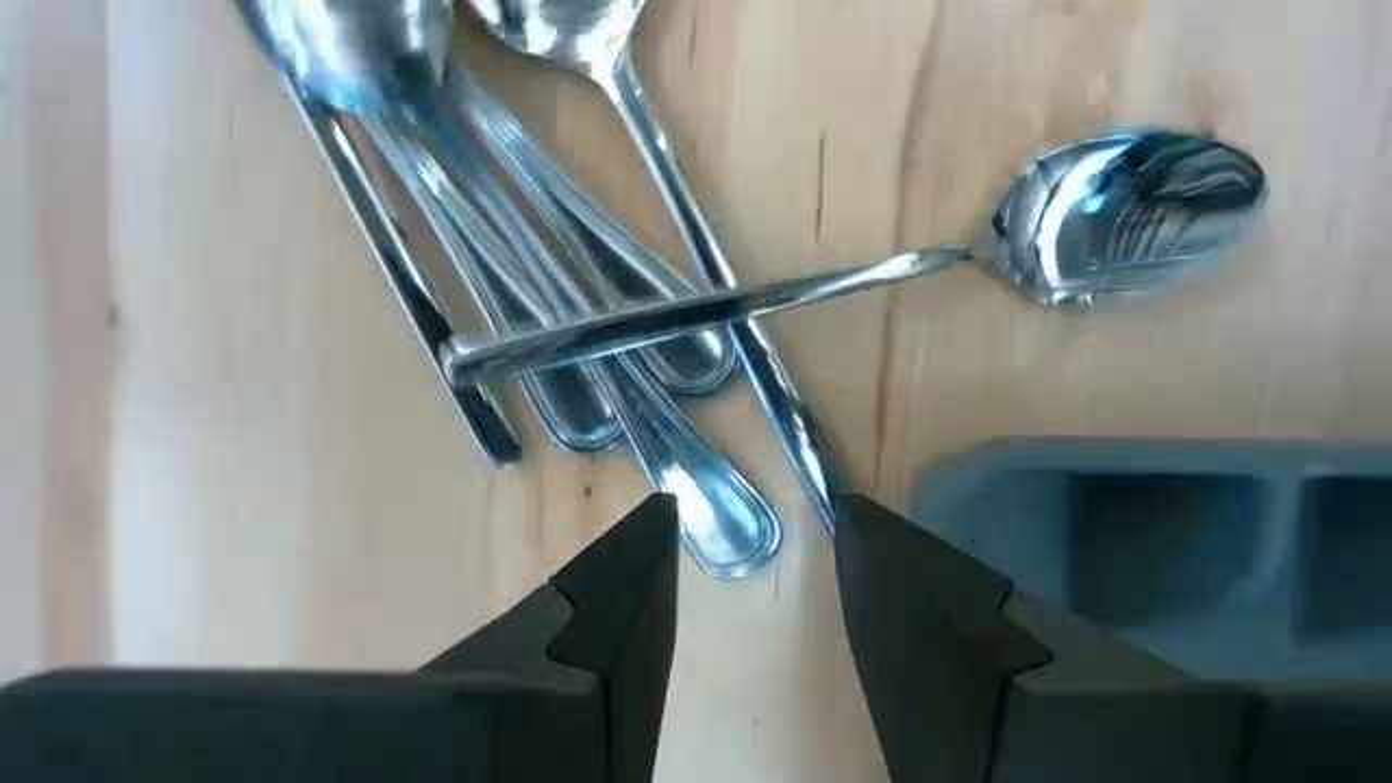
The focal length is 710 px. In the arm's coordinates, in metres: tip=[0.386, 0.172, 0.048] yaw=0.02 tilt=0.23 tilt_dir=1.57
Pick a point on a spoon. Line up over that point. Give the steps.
Spoon: at (1127, 205)
Spot straight below the gripper: (745, 453)
Error right in the image ≈ 0.077 m
Error up in the image ≈ 0.053 m
Image right, in the arm's axes = (cos(yaw), sin(yaw)) = (cos(0.02), sin(0.02)) = (1.000, 0.020)
Image up, in the arm's axes = (-sin(yaw), cos(yaw)) = (-0.020, 1.000)
Move = error right × image right + error up × image up = 0.077 × (1.000, 0.020) + 0.053 × (-0.020, 1.000) = (0.076, 0.055) m
Target = tip + move = (0.386, 0.172) + (0.076, 0.055) = (0.462, 0.227) m
Distance to move = √(0.076² + 0.055²) = 0.094 m
Lined up before the move (within 0.02 m)? 0.094 ≥ 0.02, so no
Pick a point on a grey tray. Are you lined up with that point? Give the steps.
Grey tray: at (1206, 542)
Spot straight below the gripper: (745, 453)
Error right in the image ≈ 0.107 m
Error up in the image ≈ -0.021 m
Image right, in the arm's axes = (cos(yaw), sin(yaw)) = (cos(0.02), sin(0.02)) = (1.000, 0.020)
Image up, in the arm's axes = (-sin(yaw), cos(yaw)) = (-0.020, 1.000)
Move = error right × image right + error up × image up = 0.107 × (1.000, 0.020) + (-0.021) × (-0.020, 1.000) = (0.107, -0.019) m
Target = tip + move = (0.386, 0.172) + (0.107, -0.019) = (0.493, 0.153) m
Distance to move = √(0.107² + (-0.019)²) = 0.109 m
Lined up (within 0.02 m)? 0.109 ≥ 0.02, so no
